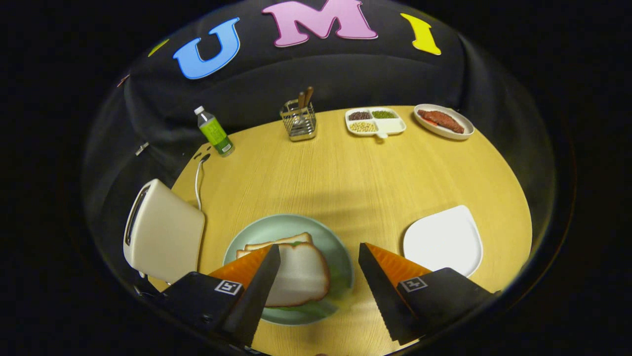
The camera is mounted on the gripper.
Along the camera's viewing axis, the spot at (292, 159) is 38.6 centimetres out.
Measured point to point, the wooden tabletop at pixel (355, 178) and the white tray at pixel (444, 242) are 20.9 centimetres apart.
The depth of the pale green plate at pixel (277, 230) is 24.8 centimetres.
The white tray at pixel (444, 242) sits 17.2 centimetres from the camera.
Between the wooden tabletop at pixel (355, 178) and the green bottle at pixel (215, 131), the greater distance from the camera belongs to the green bottle.
Between the spot at (396, 233) and the spot at (375, 268), the one closer to the camera is the spot at (375, 268).
